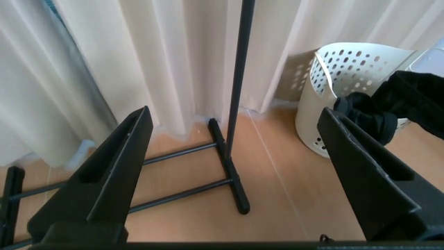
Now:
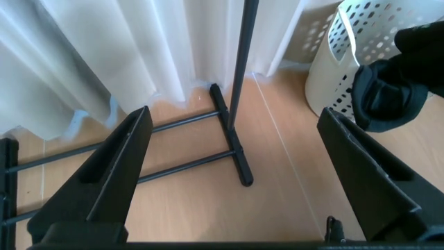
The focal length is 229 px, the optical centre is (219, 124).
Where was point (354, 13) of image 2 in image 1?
[331, 58]
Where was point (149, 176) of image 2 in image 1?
[148, 204]
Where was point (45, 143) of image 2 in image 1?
[51, 171]
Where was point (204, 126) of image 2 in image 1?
[202, 157]
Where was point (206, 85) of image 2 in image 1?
[205, 120]
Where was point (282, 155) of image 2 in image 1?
[276, 183]
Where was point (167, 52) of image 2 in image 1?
[172, 87]
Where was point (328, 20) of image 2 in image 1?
[310, 63]
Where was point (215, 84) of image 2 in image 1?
[213, 118]
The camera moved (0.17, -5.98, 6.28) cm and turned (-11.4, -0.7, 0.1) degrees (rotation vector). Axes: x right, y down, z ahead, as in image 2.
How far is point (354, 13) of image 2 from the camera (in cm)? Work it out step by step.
Match in image 1: (331, 58)
Lens distortion: small
Without the rotation = (331, 58) rotated by (11.4, 0.7, -0.1) degrees = (344, 4)
Parallax in x = 344 - 354 = -10 px
Pixels from centre = 344 - 219 = 125 px
Depth = (focal length · move right - pixels from centre · move ahead) / parallax = (229 · 0.17 - 125 · 6.28) / (-10) = (38.93 - 785) / (-10) = -746.07 / (-10) = 74.6 cm
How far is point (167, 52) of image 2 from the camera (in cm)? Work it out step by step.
Match in image 1: (172, 87)
Lens distortion: small
Without the rotation = (172, 87) rotated by (11.4, 0.7, -0.1) degrees = (172, 38)
Parallax in y = 38 - 52 = -14 px
Pixels from centre = 38 - 124 = -86 px
Depth = (focal length · move down - pixels from centre · move ahead) / parallax = (229 · (-5.98) - (-86) · 6.28) / (-14) = (-1369.42 - (-540.08)) / (-14) = -829.34 / (-14) = 59.2 cm
